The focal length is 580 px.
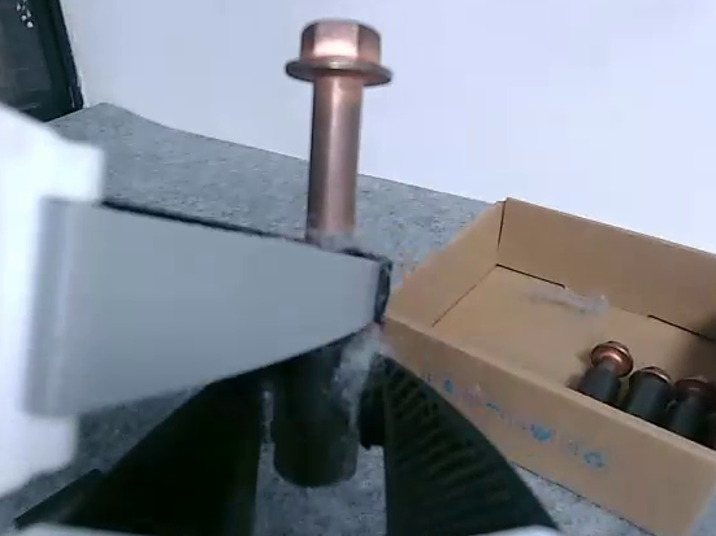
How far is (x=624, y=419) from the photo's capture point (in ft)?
0.696

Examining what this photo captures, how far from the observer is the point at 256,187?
51.8 cm

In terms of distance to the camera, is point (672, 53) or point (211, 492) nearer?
point (211, 492)

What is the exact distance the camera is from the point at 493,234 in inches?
14.80

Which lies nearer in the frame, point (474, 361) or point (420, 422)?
point (420, 422)

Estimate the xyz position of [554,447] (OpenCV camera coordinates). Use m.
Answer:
(0.079, 0.072, 0.240)

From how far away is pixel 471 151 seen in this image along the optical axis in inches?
18.58

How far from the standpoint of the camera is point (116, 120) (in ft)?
2.218

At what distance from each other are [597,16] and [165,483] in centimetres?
40.5

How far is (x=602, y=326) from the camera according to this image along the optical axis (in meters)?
0.341

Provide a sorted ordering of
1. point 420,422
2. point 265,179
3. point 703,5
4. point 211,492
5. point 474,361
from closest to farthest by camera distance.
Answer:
point 211,492, point 420,422, point 474,361, point 703,5, point 265,179

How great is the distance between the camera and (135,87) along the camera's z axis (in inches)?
25.27

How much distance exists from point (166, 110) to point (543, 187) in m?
0.409

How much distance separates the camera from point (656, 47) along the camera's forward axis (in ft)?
1.242

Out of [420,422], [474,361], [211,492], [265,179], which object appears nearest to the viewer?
[211,492]

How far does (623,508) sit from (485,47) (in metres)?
0.321

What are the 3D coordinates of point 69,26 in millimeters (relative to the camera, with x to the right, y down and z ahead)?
(-328, -275, 660)

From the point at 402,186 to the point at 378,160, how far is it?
0.031 metres

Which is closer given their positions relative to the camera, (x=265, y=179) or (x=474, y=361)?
(x=474, y=361)

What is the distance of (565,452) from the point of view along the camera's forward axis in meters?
0.236

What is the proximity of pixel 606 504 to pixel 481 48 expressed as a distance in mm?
320

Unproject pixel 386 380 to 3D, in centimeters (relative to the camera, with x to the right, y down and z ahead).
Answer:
(0.6, 2.3, 12.1)

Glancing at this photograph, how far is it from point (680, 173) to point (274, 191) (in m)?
0.313
